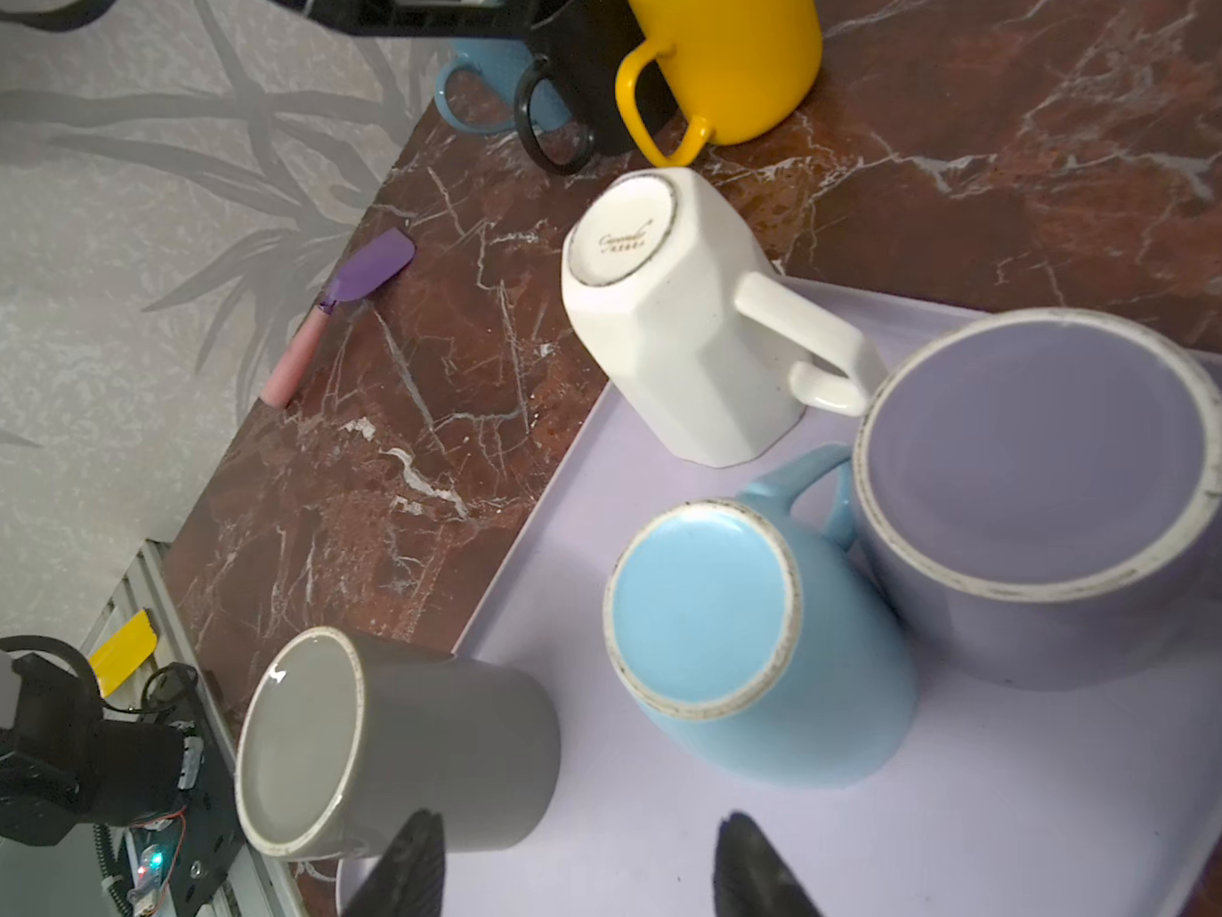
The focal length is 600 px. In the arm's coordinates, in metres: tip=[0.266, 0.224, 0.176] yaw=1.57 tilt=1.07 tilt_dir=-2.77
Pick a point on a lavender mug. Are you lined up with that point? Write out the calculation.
Lavender mug: pixel (1051, 493)
Spot straight below the gripper: (821, 835)
Error right in the image ~ 0.087 m
Error up in the image ~ 0.065 m
Image right, in the arm's axes = (cos(yaw), sin(yaw)) = (cos(1.57), sin(1.57)) = (0.001, 1.000)
Image up, in the arm's axes = (-sin(yaw), cos(yaw)) = (-1.000, 0.001)
Move = error right * image right + error up * image up = 0.087 * (0.001, 1.000) + 0.065 * (-1.000, 0.001) = (-0.065, 0.087) m
Goal = tip + move = (0.266, 0.224) + (-0.065, 0.087) = (0.201, 0.311) m
Distance to move = sqrt((-0.065)**2 + 0.087**2) = 0.109 m
Lined up (within 0.02 m)? 0.109 >= 0.02, so no
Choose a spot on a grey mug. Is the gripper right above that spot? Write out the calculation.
Grey mug: pixel (375, 751)
Spot straight below the gripper: (821, 835)
Error right in the image ~ -0.117 m
Error up in the image ~ 0.025 m
Image right, in the arm's axes = (cos(yaw), sin(yaw)) = (cos(1.57), sin(1.57)) = (0.001, 1.000)
Image up, in the arm's axes = (-sin(yaw), cos(yaw)) = (-1.000, 0.001)
Move = error right * image right + error up * image up = -0.117 * (0.001, 1.000) + 0.025 * (-1.000, 0.001) = (-0.025, -0.117) m
Goal = tip + move = (0.266, 0.224) + (-0.025, -0.117) = (0.241, 0.107) m
Distance to move = sqrt((-0.025)**2 + (-0.117)**2) = 0.120 m
Lined up (within 0.02 m)? 0.120 >= 0.02, so no
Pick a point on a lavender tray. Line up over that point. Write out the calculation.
Lavender tray: pixel (940, 880)
Spot straight below the gripper: (821, 835)
Error right in the image ~ 0.035 m
Error up in the image ~ -0.013 m
Image right, in the arm's axes = (cos(yaw), sin(yaw)) = (cos(1.57), sin(1.57)) = (0.001, 1.000)
Image up, in the arm's axes = (-sin(yaw), cos(yaw)) = (-1.000, 0.001)
Move = error right * image right + error up * image up = 0.035 * (0.001, 1.000) + (-0.013) * (-1.000, 0.001) = (0.013, 0.035) m
Goal = tip + move = (0.266, 0.224) + (0.013, 0.035) = (0.279, 0.259) m
Distance to move = sqrt(0.013**2 + 0.035**2) = 0.037 m
Already lined up (within 0.02 m)? 0.037 >= 0.02, so no
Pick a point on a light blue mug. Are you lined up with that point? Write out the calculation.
Light blue mug: pixel (746, 640)
Spot straight below the gripper: (821, 835)
Error right in the image ~ 0.015 m (measured parallel to the ground, though from here the point appears left of the landing spot)
Error up in the image ~ 0.040 m
Image right, in the arm's axes = (cos(yaw), sin(yaw)) = (cos(1.57), sin(1.57)) = (0.001, 1.000)
Image up, in the arm's axes = (-sin(yaw), cos(yaw)) = (-1.000, 0.001)
Move = error right * image right + error up * image up = 0.015 * (0.001, 1.000) + 0.040 * (-1.000, 0.001) = (-0.040, 0.015) m
Goal = tip + move = (0.266, 0.224) + (-0.040, 0.015) = (0.226, 0.239) m
Distance to move = sqrt((-0.040)**2 + 0.015**2) = 0.043 m
Lined up (within 0.02 m)? 0.043 >= 0.02, so no
